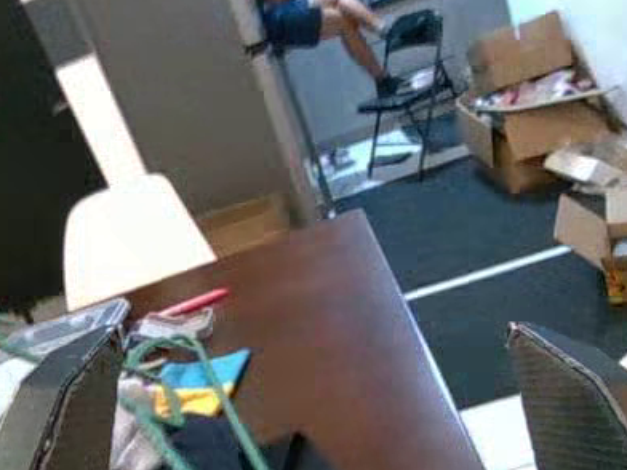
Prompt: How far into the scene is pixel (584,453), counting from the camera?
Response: About 8.8 centimetres from the camera.

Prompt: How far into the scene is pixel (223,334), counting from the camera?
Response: About 58.4 centimetres from the camera.

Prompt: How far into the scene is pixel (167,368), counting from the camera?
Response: About 52.4 centimetres from the camera.

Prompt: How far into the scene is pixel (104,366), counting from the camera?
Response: About 9.6 centimetres from the camera.

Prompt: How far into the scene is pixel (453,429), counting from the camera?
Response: About 37.0 centimetres from the camera.

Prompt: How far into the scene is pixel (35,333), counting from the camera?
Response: About 63.2 centimetres from the camera.

